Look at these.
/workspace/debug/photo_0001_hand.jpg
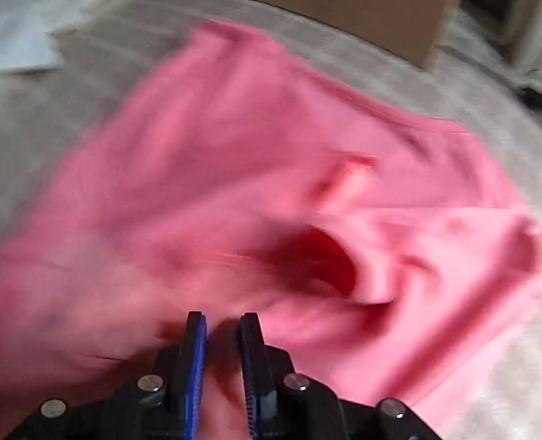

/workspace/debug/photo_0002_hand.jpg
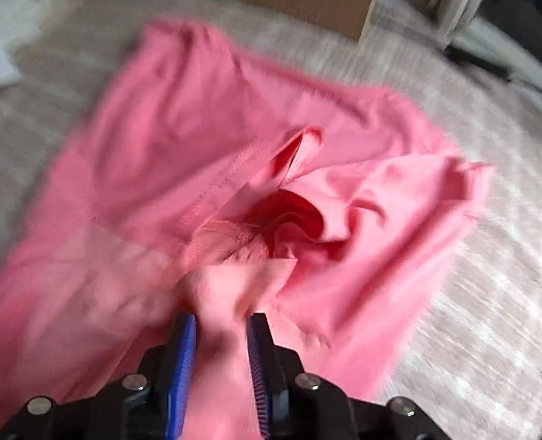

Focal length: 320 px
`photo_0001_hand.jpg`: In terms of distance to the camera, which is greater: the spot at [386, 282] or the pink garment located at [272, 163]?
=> The pink garment located at [272, 163]
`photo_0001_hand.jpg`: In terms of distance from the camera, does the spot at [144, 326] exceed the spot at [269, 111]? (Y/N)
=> N
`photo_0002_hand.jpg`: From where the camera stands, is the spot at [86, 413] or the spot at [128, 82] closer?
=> The spot at [86, 413]
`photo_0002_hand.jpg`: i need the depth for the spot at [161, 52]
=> 24.9 cm
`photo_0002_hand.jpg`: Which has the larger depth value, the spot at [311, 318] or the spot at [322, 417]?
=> The spot at [311, 318]
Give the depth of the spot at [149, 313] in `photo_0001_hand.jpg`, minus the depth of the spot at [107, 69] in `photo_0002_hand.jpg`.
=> -9.8 cm
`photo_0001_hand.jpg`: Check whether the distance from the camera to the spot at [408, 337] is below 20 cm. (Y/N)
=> Y
